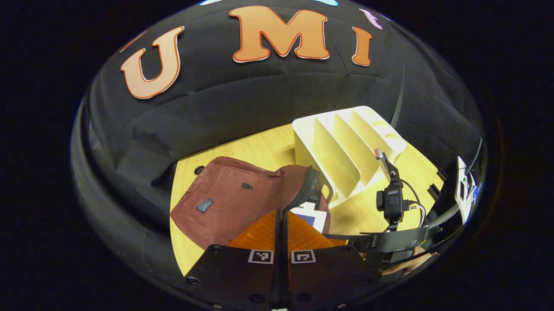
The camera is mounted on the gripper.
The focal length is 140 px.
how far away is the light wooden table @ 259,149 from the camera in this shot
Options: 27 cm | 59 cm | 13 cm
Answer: 59 cm
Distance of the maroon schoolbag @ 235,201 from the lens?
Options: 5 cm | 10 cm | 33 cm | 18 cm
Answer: 33 cm
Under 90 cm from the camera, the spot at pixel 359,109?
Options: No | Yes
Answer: Yes
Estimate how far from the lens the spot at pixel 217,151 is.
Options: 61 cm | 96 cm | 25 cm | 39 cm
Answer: 61 cm
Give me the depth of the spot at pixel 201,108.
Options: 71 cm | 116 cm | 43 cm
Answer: 43 cm
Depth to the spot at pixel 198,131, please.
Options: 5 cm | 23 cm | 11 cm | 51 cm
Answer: 51 cm
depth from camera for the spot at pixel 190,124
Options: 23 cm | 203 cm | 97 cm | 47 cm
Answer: 47 cm
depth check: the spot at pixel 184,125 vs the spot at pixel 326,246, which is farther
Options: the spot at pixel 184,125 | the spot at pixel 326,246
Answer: the spot at pixel 184,125
